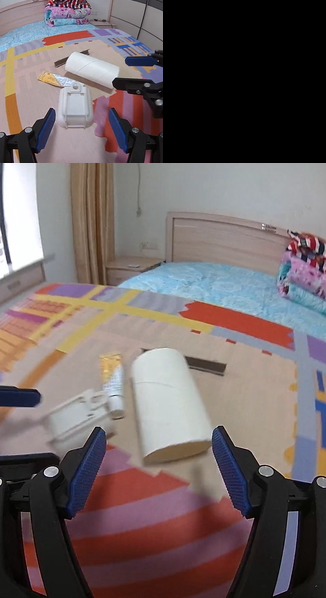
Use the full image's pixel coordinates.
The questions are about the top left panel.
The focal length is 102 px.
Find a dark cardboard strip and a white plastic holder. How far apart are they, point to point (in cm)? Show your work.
Dark cardboard strip: pixel (61, 62), depth ≈ 22.2 cm
White plastic holder: pixel (75, 107), depth ≈ 13.8 cm
Offset in the image plane ≈ 8.9 cm
Depth offset = 22.2 - 13.8 = 8.4 cm
Distance = √(offset in the image plane² + depth offset²) = √(8.9² + 8.4²) = 12.2 cm
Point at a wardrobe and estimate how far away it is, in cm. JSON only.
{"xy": [145, 13], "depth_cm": 113.5}
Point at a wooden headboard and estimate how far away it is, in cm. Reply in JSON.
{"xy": [13, 16], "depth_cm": 107.4}
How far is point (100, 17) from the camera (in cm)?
183.8
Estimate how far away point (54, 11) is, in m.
1.060
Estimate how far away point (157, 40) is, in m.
1.198
